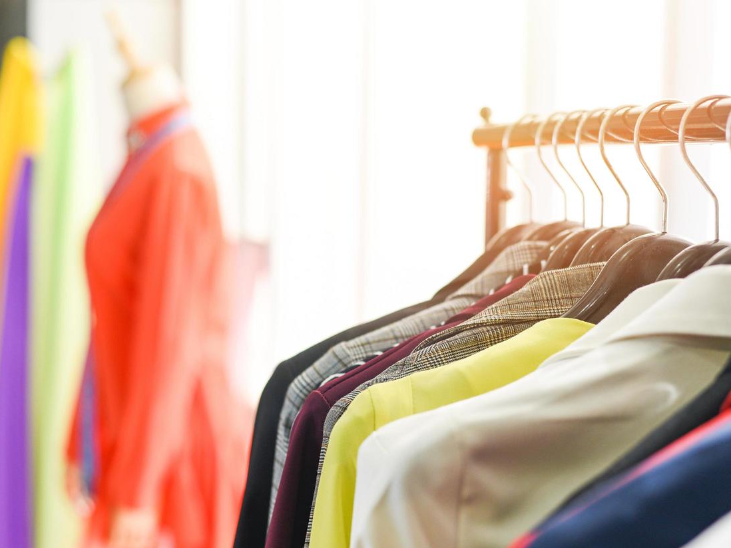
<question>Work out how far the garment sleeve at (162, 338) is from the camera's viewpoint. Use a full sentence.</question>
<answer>Looking through the camera, the garment sleeve at (162, 338) is about 89 in away.</answer>
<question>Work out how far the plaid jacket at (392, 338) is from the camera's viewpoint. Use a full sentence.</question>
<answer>Looking through the camera, the plaid jacket at (392, 338) is about 52 in away.</answer>
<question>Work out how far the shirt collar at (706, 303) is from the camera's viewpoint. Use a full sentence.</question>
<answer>Looking through the camera, the shirt collar at (706, 303) is about 39 in away.</answer>
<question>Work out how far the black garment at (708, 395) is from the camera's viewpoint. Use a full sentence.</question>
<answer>Looking through the camera, the black garment at (708, 395) is about 37 in away.</answer>
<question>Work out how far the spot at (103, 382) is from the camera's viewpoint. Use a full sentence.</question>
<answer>Looking through the camera, the spot at (103, 382) is about 94 in away.</answer>
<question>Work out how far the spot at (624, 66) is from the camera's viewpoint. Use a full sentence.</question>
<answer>Looking through the camera, the spot at (624, 66) is about 61 in away.</answer>
